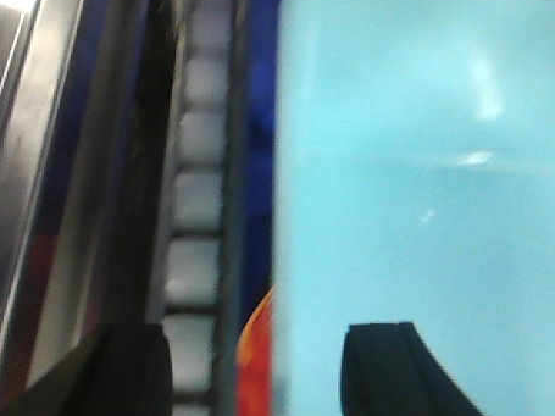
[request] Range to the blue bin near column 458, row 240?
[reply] 287 mm.
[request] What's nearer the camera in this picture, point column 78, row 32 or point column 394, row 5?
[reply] It's point column 394, row 5.
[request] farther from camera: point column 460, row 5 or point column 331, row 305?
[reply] Point column 331, row 305 is farther.
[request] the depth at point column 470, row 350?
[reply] Roughly 268 mm.
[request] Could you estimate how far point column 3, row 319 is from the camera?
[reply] Somewhere near 245 mm.
